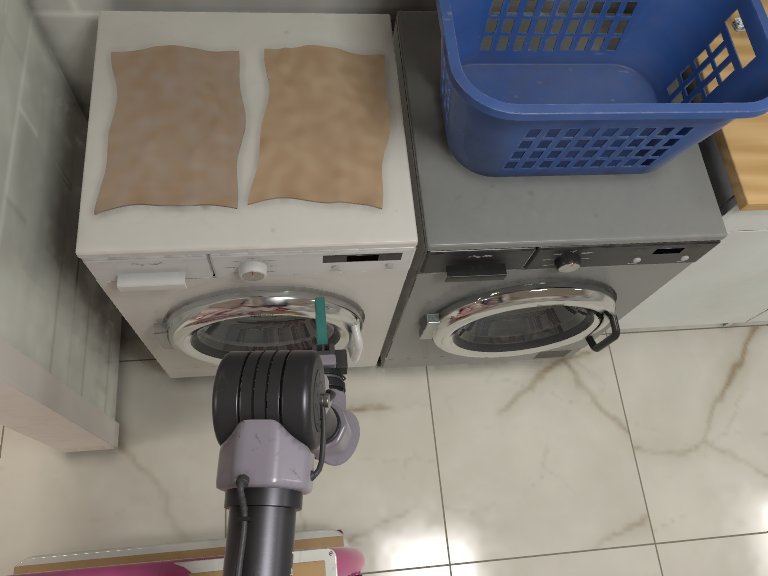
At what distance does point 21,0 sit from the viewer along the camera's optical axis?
4.289 ft

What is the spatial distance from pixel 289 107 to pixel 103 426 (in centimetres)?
98.4

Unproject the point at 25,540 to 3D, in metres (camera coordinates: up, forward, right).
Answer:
(-0.657, 1.689, -0.933)

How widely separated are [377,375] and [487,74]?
0.962m

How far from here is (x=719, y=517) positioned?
6.237ft

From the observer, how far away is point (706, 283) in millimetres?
1688

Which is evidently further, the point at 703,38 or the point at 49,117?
the point at 49,117

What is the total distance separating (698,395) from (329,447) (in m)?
1.504

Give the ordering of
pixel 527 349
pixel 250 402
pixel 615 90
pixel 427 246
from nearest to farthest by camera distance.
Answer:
pixel 250 402 → pixel 427 246 → pixel 615 90 → pixel 527 349

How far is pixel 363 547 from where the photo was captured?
176.8 cm

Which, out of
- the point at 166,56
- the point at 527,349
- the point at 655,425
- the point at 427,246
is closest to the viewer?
the point at 427,246

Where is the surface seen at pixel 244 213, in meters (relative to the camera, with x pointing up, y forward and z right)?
(0.135, 1.174, -0.252)

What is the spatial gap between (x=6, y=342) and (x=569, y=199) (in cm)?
106.8

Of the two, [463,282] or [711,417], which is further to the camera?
[711,417]

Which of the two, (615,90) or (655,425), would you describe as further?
(655,425)

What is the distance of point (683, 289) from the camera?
171.4 centimetres

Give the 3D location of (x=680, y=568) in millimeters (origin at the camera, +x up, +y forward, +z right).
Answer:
(-793, 1834, 838)

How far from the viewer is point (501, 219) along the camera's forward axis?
48.26 inches

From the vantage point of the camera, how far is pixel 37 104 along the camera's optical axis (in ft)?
4.483

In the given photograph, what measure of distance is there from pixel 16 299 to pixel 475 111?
911mm

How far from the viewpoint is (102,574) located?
774mm

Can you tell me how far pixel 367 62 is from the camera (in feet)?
4.374

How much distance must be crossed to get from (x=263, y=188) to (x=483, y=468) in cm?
111.3
